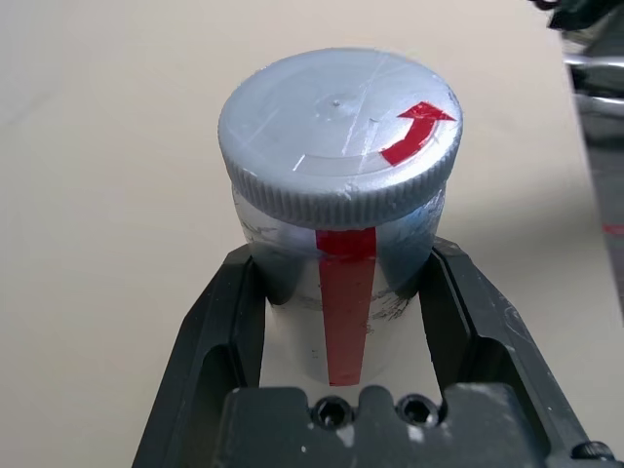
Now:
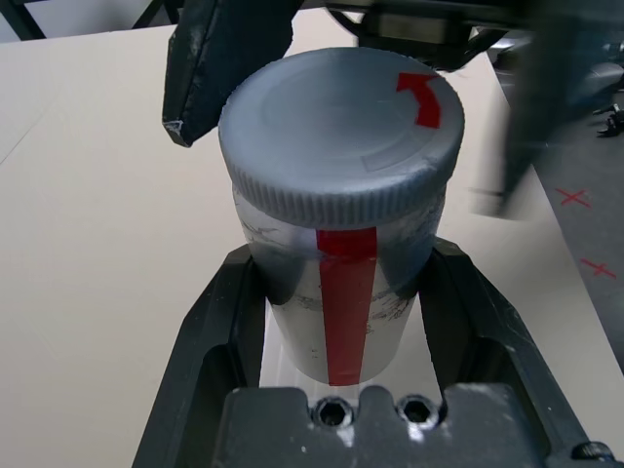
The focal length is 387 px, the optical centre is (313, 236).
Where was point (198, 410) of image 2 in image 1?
on the gripper
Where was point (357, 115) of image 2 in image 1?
moved
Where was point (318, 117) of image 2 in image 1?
moved
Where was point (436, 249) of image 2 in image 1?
on the gripper
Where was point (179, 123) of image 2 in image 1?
moved
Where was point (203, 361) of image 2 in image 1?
on the gripper
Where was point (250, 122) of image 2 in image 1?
moved
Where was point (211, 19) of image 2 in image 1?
moved
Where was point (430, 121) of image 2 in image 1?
on the gripper
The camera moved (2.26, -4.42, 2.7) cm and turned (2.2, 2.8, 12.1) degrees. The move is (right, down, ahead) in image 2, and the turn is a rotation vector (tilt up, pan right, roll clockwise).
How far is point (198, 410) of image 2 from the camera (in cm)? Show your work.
Match in image 1: it moves with the camera, so can't triangulate
Depth ≈ 7.2 cm
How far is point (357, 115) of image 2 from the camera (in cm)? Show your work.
Match in image 1: it moved, so can't triangulate
Depth ≈ 7.4 cm
